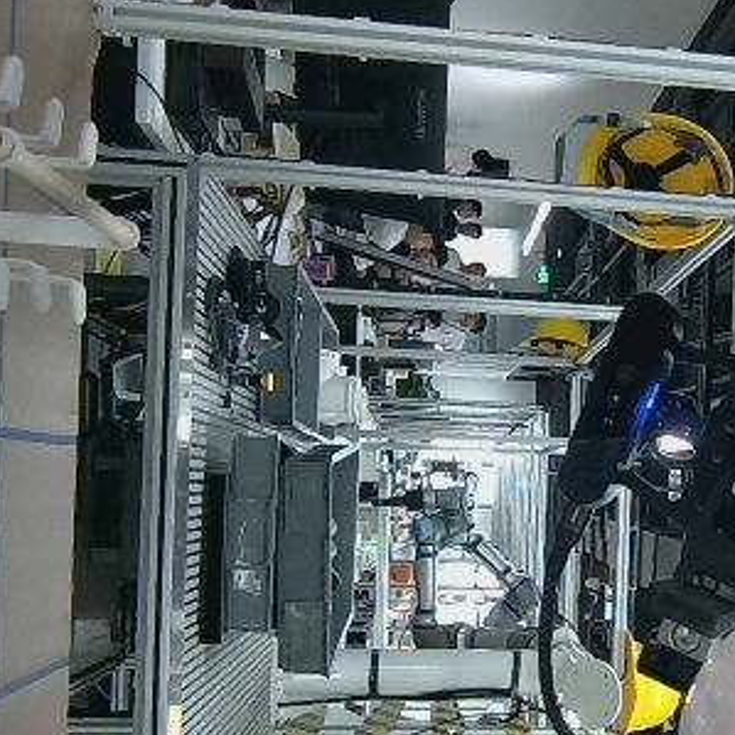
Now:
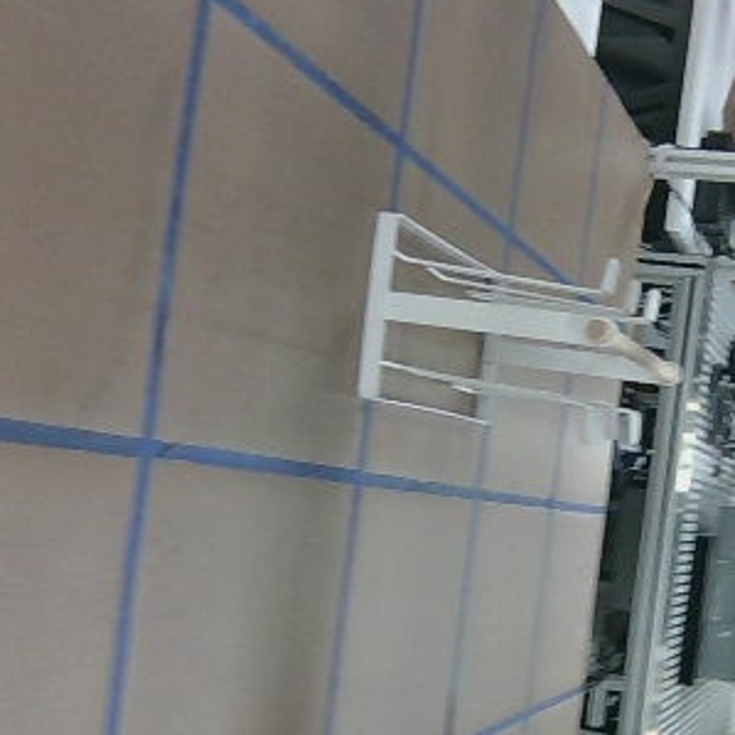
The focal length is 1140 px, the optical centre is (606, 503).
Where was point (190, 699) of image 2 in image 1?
out of view
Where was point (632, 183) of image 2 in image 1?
[72, 33]
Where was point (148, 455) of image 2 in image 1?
out of view
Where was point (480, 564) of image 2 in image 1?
out of view
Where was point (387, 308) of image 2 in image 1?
out of view
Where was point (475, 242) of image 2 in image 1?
out of view
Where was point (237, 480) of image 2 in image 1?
out of view
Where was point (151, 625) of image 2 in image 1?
out of view
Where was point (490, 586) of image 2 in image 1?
out of view
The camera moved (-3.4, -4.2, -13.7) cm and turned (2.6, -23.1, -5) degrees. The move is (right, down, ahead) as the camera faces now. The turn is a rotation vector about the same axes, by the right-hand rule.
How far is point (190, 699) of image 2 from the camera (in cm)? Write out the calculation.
Same point in image 1: out of view, so can't triangulate
Depth ≈ 64.6 cm
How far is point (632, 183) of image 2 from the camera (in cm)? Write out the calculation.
Same point in image 1: (72, 33)
Lens distortion: small
Without the rotation = (72, 33) rotated by (-2.6, 23.1, 5) degrees = (605, 110)
Disparity in y = 110 - 183 = -73 px
Pixels from centre = 110 - 503 = -393 px
Depth = (focal length · move down - pixels from centre · move ahead) / disparity = (1140 · (-4.2) - (-393) · (-13.7)) / (-73) = (-4788 - 5384.1) / (-73) = -10172.1 / (-73) = 139.3 cm
